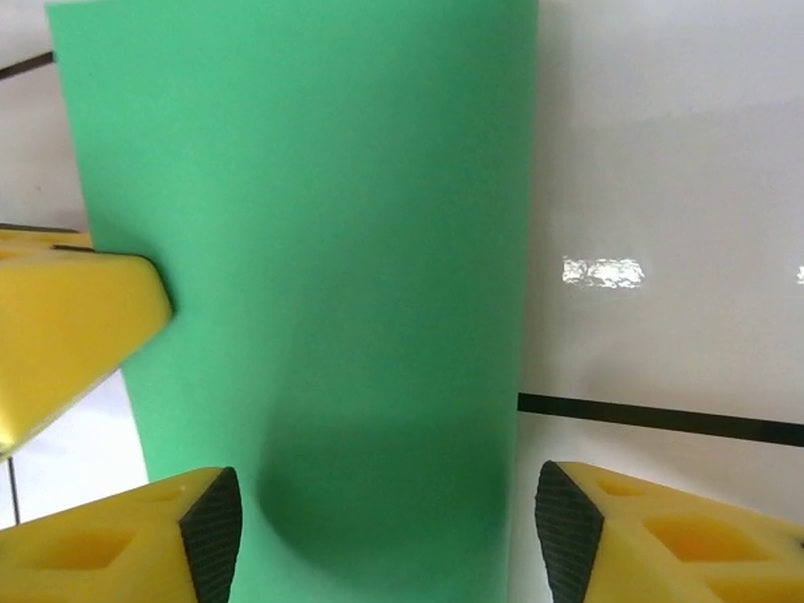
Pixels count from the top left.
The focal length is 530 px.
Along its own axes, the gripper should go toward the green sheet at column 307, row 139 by 1.4 centimeters left and 5.7 centimeters up.
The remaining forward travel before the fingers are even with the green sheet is 2.4 centimeters.
